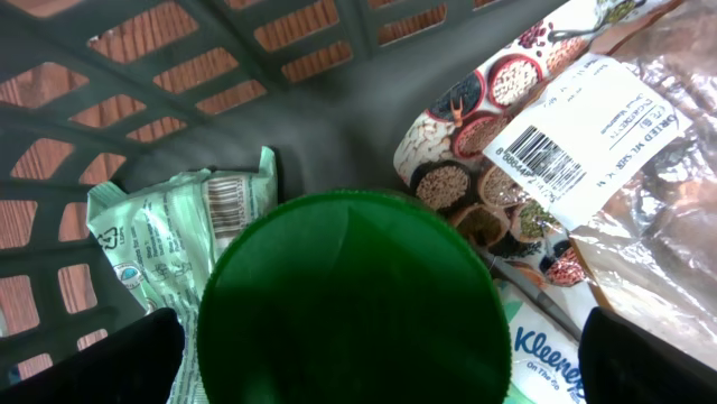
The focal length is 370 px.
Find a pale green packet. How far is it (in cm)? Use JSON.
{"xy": [169, 229], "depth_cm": 14.2}
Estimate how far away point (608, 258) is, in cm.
11.8
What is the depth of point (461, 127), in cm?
13.3
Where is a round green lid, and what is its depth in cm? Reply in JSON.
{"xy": [350, 303], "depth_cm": 7.5}
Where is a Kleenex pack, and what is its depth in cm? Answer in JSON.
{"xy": [546, 358], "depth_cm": 12.1}
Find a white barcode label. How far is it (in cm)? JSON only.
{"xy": [560, 135], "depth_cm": 11.9}
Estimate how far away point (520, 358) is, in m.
0.122
